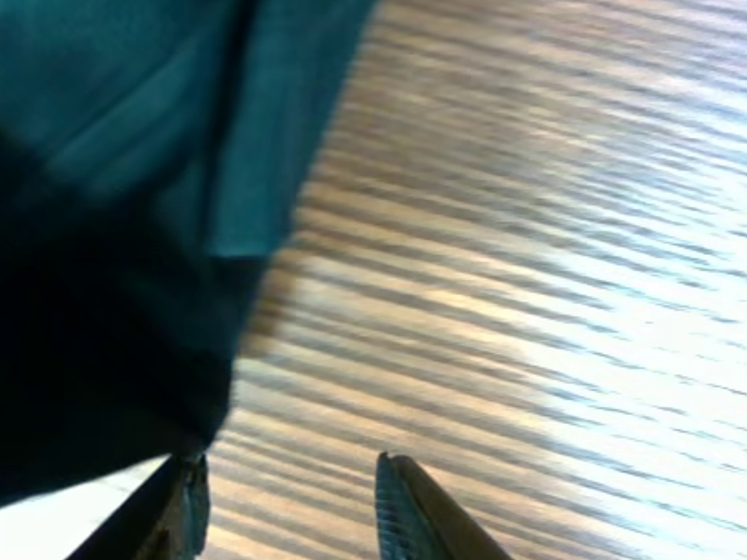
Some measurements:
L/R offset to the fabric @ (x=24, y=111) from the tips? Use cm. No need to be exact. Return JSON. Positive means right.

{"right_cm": -5}

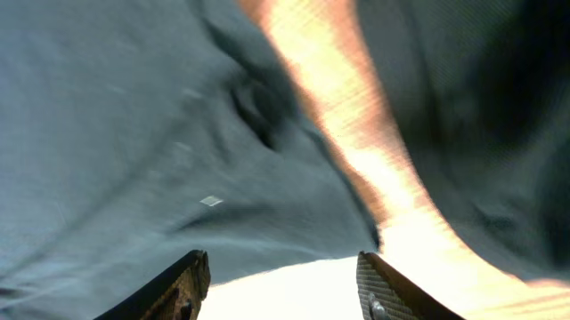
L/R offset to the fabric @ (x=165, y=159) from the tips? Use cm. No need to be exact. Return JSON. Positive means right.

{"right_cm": -6}

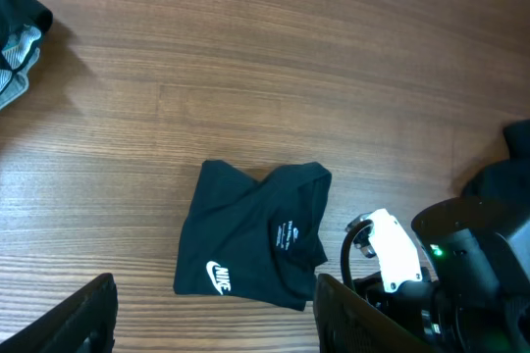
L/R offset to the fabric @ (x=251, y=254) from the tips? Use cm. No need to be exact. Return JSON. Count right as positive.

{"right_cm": 4}

